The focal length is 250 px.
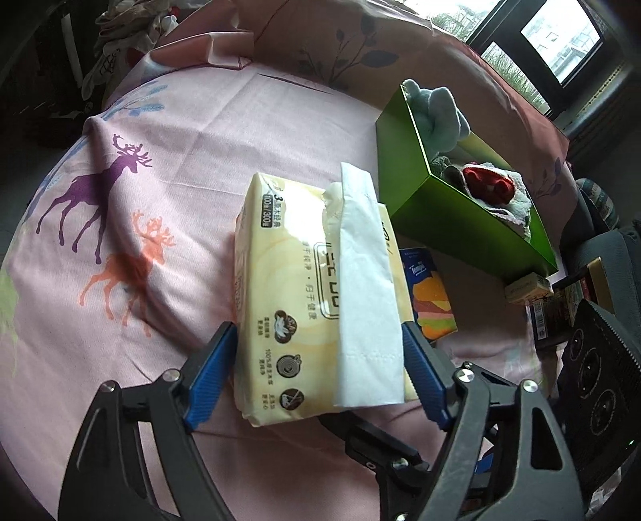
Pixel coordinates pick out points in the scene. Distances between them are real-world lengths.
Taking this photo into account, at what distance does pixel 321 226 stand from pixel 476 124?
498 millimetres

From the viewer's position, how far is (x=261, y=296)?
0.309 ft

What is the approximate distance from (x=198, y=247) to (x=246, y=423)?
10.8cm

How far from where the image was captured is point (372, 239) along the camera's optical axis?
10.9cm

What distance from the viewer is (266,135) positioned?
207mm

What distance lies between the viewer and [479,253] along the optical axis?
221mm

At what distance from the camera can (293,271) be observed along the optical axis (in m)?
0.100

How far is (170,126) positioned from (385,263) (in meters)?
0.215

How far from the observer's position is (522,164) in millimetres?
415

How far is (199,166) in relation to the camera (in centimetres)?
16.5

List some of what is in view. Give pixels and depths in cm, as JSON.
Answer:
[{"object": "Tempo packet", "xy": [433, 296], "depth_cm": 16.5}, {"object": "bed", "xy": [240, 132], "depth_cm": 19.6}, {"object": "yellow tissue pack", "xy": [289, 289], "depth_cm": 9.7}, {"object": "green box", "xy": [424, 188], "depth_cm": 16.3}]

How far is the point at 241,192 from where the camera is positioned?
17.2cm

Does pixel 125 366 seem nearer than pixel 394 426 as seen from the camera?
Yes

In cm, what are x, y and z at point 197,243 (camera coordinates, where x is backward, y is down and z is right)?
(-14.1, -1.2, -7.8)

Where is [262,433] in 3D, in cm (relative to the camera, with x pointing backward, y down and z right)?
(-10.9, 9.5, -3.3)

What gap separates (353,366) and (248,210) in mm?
84

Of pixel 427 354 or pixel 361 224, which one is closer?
pixel 427 354
